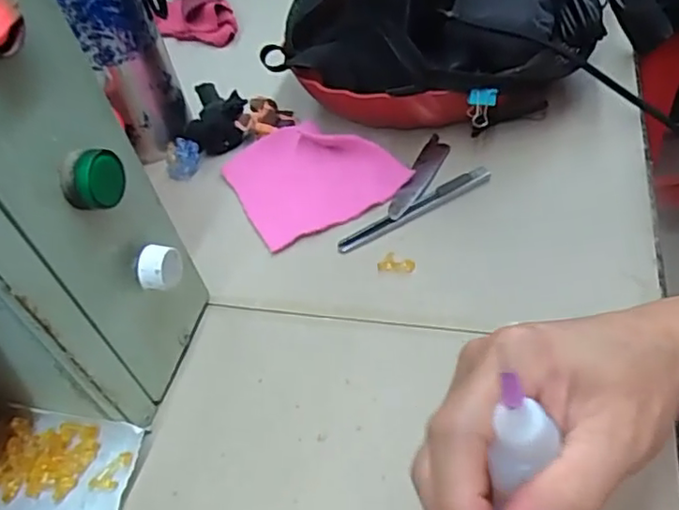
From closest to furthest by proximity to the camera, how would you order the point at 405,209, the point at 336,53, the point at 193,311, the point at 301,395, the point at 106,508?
the point at 106,508, the point at 301,395, the point at 193,311, the point at 405,209, the point at 336,53

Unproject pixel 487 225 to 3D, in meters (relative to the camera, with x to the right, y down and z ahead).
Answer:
(0.103, -0.021, 0.431)

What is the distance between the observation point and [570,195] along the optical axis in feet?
1.425

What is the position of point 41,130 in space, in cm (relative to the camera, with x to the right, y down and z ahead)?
(-12.9, -5.4, 26.8)

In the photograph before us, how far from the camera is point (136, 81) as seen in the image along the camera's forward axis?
1.630 feet

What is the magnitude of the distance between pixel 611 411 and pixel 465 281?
0.196 metres

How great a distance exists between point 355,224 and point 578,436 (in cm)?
26.2

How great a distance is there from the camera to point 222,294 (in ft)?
1.377

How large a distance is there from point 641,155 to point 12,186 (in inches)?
15.61

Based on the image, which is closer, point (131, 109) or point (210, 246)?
point (210, 246)

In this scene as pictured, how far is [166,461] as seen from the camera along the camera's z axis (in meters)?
0.343

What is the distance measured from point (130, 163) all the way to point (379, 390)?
18.4 centimetres

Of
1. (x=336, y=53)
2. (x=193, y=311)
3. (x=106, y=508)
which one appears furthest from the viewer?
(x=336, y=53)

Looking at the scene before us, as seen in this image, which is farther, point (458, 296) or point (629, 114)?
point (629, 114)

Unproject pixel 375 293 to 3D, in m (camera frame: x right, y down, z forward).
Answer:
(0.023, 0.025, 0.399)

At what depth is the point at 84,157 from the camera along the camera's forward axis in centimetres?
28.2

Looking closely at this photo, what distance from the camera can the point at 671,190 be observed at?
45.93 inches

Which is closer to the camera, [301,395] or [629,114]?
[301,395]

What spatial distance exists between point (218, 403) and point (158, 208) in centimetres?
11.8

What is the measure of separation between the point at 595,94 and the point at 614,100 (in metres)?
0.018

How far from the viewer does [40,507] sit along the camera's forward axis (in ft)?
1.040

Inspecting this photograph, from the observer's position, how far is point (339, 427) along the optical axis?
1.112ft

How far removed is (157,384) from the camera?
0.366m
